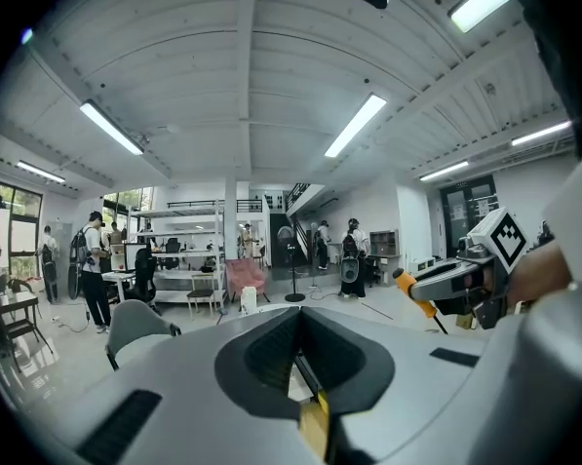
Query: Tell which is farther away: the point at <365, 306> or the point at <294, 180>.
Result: point at <294, 180>
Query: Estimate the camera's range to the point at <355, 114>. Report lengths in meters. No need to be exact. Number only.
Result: 1.3
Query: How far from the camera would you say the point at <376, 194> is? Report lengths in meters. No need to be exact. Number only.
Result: 3.5
